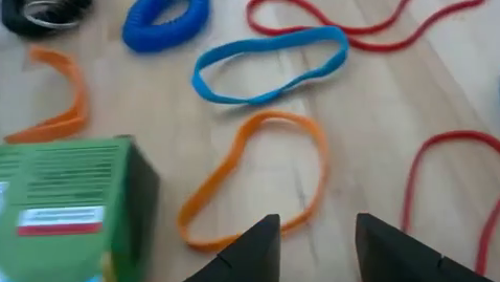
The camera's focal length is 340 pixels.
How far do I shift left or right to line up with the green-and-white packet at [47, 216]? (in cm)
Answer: left 8.0
